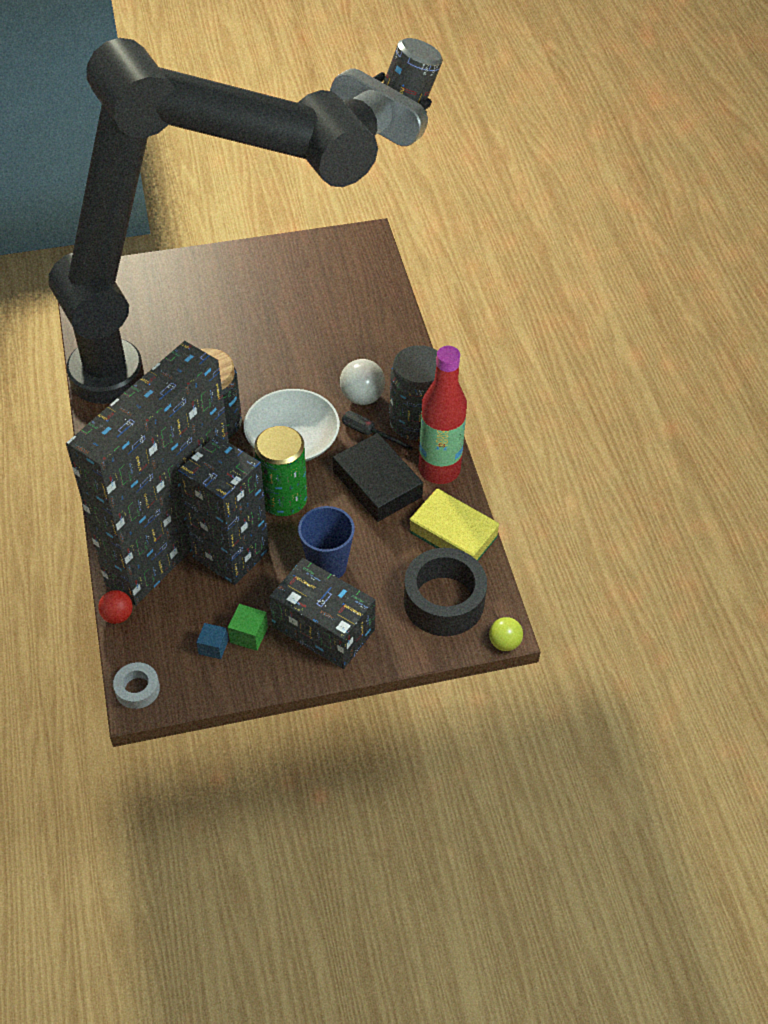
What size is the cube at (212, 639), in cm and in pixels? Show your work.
True size ≈ 3.9 cm
Endpoints: (208, 656), (216, 626)
Size in the image = √((216 - 208)² + (656 - 626)²) = 31 px
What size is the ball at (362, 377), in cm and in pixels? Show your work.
True size ≈ 6.5 cm
Endpoints: (362, 359), (362, 404)
Size in the image = 404 - 359 = 45 px
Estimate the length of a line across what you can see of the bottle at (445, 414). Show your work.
True size ≈ 5.7 cm
Endpoints: (422, 413), (465, 416)
Size in the image = √((465 - 422)² + (416 - 413)²) = 43 px
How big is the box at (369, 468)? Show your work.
True size ≈ 11.5 cm
Endpoints: (351, 447), (403, 506)
Size in the image = √((403 - 351)² + (506 - 447)²) = 79 px
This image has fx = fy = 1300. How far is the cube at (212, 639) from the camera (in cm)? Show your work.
Distance from the camera = focal length × true size / size in the image = 1300 × 3.9 / 31 = 163.5 cm
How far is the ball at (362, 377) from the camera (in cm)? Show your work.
Distance from the camera = focal length × true size / size in the image = 1300 × 6.5 / 45 = 187.8 cm
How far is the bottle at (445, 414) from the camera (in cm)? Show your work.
Distance from the camera = focal length × true size / size in the image = 1300 × 5.7 / 43 = 172.3 cm
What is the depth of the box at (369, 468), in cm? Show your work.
Distance from the camera = focal length × true size / size in the image = 1300 × 11.5 / 79 = 189.2 cm
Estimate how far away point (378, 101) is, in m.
1.701
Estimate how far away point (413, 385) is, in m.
1.777
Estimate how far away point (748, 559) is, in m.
2.507
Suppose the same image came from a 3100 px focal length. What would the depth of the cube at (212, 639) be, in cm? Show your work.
Distance from the camera = focal length × true size / size in the image = 3100 × 3.9 / 31 = 390.0 cm
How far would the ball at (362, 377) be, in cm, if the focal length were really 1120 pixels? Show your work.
Distance from the camera = focal length × true size / size in the image = 1120 × 6.5 / 45 = 161.8 cm
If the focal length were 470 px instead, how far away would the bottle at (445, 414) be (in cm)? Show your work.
Distance from the camera = focal length × true size / size in the image = 470 × 5.7 / 43 = 62.3 cm
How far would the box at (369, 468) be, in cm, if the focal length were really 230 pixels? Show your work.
Distance from the camera = focal length × true size / size in the image = 230 × 11.5 / 79 = 33.5 cm
